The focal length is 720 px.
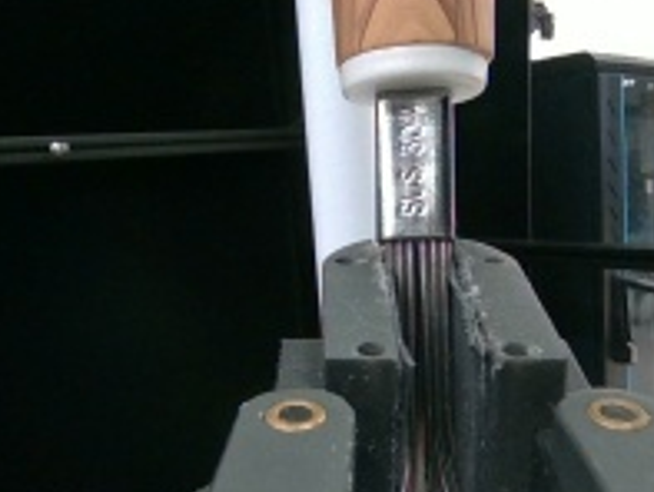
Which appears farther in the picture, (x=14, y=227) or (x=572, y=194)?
(x=572, y=194)

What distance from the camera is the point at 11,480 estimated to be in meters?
1.157

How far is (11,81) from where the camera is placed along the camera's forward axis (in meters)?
1.114

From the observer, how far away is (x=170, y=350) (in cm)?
131.2

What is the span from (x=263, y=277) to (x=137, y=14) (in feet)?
1.727

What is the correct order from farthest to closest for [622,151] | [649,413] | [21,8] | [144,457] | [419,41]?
[622,151], [144,457], [21,8], [419,41], [649,413]

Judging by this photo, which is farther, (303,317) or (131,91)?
(303,317)

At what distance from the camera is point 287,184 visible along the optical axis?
145.2 centimetres

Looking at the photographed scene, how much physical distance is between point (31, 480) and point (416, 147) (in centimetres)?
124.5

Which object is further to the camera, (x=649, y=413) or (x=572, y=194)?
(x=572, y=194)

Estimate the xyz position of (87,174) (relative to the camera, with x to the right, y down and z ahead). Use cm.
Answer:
(-38.8, -11.6, 119.8)

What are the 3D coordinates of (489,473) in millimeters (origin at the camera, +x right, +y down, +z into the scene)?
(18, 25, 79)

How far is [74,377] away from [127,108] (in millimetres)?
458

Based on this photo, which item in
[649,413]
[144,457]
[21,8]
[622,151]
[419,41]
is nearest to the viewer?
[649,413]

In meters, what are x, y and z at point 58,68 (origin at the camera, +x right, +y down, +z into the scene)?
(-0.421, -0.278, 1.158)

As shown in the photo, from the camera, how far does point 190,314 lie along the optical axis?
4.374 feet

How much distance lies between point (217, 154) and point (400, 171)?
125.5 cm

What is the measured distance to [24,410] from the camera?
45.83 inches

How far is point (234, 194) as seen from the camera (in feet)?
4.510

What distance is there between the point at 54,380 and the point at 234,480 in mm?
1224

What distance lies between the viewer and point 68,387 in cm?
120.3

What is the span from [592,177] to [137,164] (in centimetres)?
86.9

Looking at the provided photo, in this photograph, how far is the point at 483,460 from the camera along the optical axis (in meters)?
0.079
